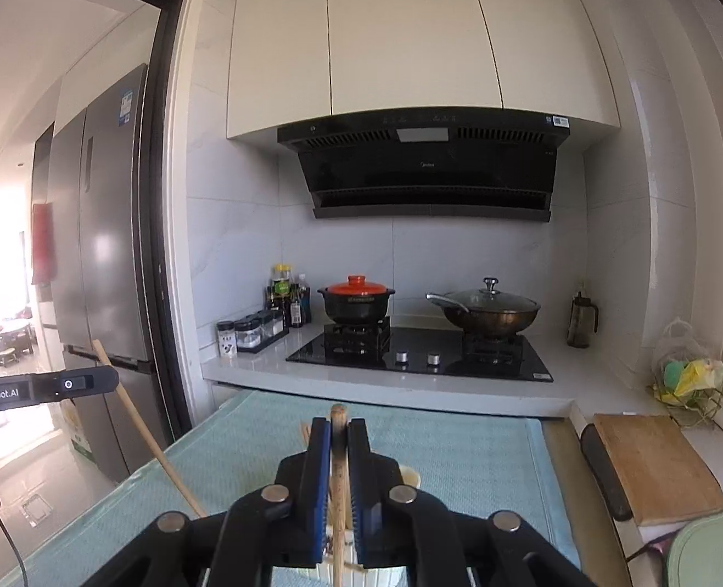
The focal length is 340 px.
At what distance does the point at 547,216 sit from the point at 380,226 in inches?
25.23

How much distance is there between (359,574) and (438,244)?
114.3 centimetres

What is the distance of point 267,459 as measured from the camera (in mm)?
573

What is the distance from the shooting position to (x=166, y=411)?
0.92m

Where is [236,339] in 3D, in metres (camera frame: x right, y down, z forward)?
(-0.398, 0.141, 1.016)

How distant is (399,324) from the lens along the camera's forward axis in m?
1.34

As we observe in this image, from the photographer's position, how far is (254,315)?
1.12m

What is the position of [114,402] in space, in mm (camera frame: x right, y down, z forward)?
(-996, 412, 1040)

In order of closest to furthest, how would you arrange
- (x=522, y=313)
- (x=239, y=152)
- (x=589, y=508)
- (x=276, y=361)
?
1. (x=589, y=508)
2. (x=522, y=313)
3. (x=276, y=361)
4. (x=239, y=152)

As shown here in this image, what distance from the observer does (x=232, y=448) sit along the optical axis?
0.60 meters

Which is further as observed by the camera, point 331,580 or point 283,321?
point 283,321

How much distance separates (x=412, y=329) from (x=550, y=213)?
717 mm

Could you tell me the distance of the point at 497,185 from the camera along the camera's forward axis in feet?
3.42

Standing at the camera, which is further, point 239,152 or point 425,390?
point 239,152

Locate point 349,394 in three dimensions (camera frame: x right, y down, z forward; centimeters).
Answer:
(-2.8, 24.7, 80.0)

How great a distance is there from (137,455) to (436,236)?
151.4 centimetres

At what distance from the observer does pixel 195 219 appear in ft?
2.93

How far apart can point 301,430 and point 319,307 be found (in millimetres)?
774

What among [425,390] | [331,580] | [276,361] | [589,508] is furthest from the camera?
[276,361]

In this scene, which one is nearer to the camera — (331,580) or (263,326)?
(331,580)

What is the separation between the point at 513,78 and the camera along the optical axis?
2.477ft

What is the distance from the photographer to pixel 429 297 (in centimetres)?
75.0

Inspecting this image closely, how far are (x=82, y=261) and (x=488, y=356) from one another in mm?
1480
